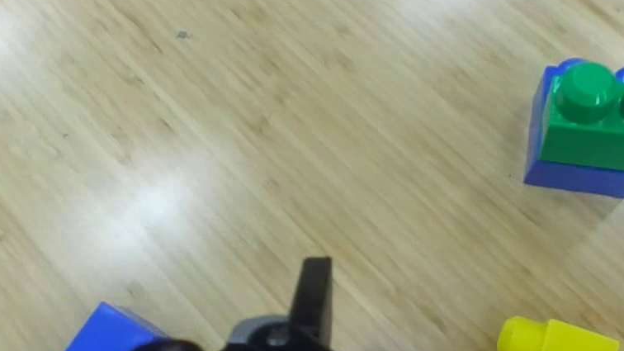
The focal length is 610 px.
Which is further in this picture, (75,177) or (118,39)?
(118,39)

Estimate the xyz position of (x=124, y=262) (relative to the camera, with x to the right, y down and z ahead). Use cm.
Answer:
(-11.2, 5.3, 38.3)

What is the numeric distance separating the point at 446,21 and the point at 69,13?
26.4cm

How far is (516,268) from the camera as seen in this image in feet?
1.126

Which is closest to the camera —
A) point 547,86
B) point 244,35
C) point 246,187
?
point 547,86

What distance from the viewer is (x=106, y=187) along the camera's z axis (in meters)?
0.403

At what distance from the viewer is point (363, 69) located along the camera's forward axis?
406mm

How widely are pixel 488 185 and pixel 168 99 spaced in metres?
0.217

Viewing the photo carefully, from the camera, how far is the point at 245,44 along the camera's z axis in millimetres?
428

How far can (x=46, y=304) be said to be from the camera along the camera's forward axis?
1.251 feet

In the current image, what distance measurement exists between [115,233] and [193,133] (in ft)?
0.259

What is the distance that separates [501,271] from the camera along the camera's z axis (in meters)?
0.344

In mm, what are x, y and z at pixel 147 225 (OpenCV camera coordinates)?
(-100, 32, 389)

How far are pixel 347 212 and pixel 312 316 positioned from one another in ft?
0.815

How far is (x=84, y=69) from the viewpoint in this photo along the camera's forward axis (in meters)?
0.438

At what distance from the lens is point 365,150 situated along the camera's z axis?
0.385m

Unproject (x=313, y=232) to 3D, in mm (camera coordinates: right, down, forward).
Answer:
(1, 35, 371)

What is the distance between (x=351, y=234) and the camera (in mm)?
367

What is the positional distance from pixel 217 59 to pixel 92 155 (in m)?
0.102

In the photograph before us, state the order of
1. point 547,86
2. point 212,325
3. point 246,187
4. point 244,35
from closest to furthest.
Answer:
point 547,86 → point 212,325 → point 246,187 → point 244,35

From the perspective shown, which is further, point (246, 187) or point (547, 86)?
point (246, 187)

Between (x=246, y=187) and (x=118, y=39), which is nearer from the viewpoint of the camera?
(x=246, y=187)

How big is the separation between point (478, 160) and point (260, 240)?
0.144 m
